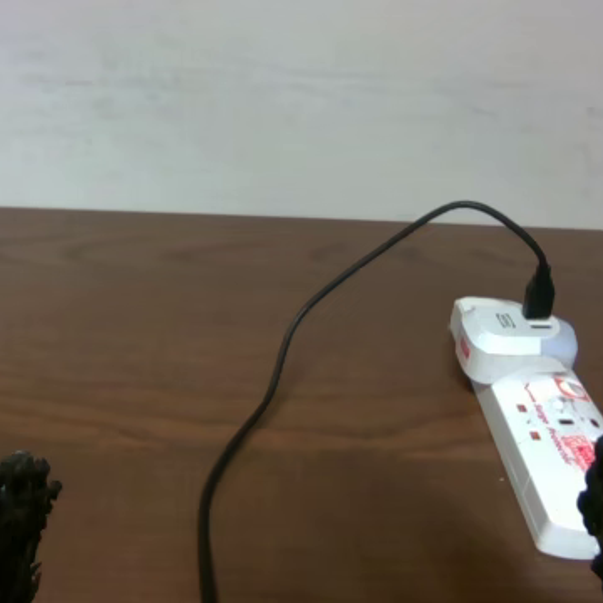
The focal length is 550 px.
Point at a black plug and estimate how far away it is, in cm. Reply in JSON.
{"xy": [538, 300], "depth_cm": 33.6}
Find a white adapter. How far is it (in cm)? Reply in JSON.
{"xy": [516, 352], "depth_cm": 32.9}
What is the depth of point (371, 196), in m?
0.610
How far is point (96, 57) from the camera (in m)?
0.540
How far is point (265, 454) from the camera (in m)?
0.316
